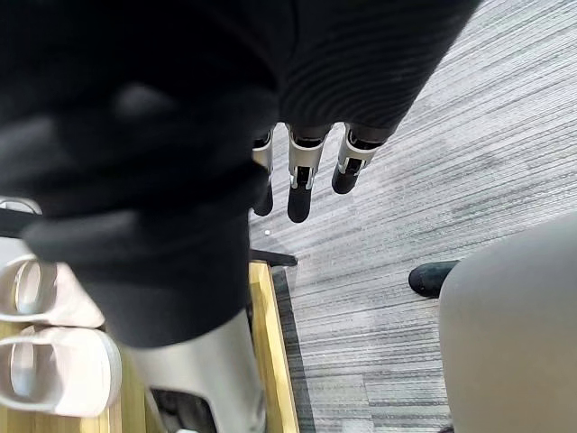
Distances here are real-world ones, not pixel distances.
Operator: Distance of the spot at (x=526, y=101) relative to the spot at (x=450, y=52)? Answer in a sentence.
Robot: Measured point to point, the spot at (x=450, y=52) and the spot at (x=526, y=101) are 184 millimetres apart.
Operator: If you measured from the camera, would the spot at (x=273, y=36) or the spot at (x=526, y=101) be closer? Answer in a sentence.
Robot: Weighing the spot at (x=273, y=36) against the spot at (x=526, y=101) for camera distance, the nearer is the spot at (x=273, y=36).
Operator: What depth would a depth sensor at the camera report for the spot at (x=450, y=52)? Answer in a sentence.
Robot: By my estimate, the spot at (x=450, y=52) is 565 millimetres from the camera.
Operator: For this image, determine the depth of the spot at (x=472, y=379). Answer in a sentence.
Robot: In camera coordinates, the spot at (x=472, y=379) has a depth of 141 millimetres.
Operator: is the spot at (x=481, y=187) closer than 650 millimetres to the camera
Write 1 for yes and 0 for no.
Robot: 1
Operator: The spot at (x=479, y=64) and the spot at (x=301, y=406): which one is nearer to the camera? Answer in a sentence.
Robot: Of the spot at (x=479, y=64) and the spot at (x=301, y=406), the lower depth value goes to the spot at (x=479, y=64).
